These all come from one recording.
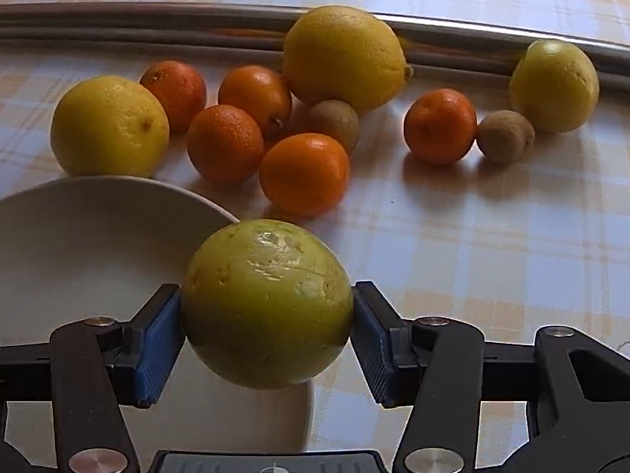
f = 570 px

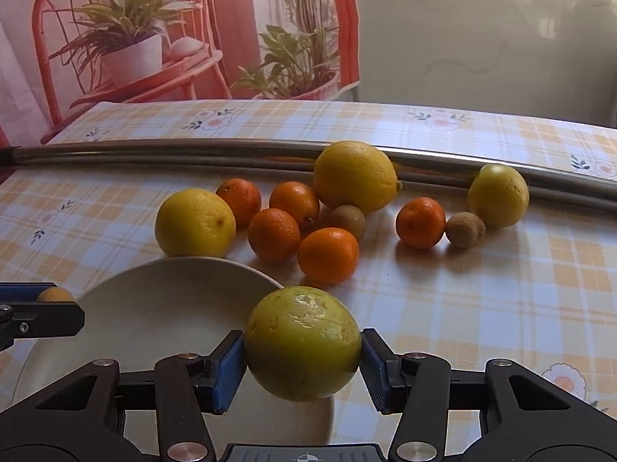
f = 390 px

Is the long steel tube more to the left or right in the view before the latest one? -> right
